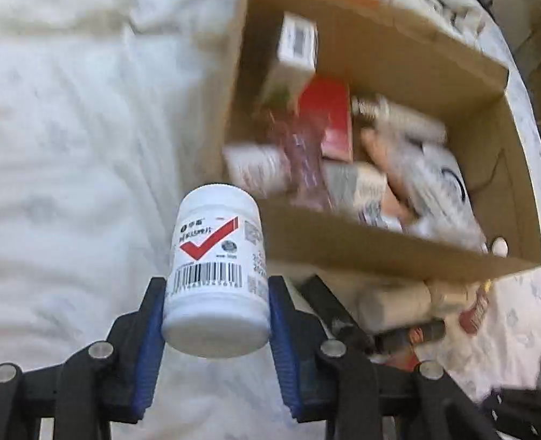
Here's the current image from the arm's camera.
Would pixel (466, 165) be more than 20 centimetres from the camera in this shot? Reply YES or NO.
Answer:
YES
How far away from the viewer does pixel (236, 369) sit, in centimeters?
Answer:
~19.2 centimetres
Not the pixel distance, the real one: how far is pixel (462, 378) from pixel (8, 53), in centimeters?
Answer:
~51.5 centimetres
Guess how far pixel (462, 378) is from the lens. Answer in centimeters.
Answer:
~24.2 centimetres
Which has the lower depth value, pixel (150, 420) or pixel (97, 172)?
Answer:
pixel (150, 420)
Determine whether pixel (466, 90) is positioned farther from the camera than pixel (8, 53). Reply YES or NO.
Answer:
YES
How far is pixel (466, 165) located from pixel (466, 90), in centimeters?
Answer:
~8.1 centimetres
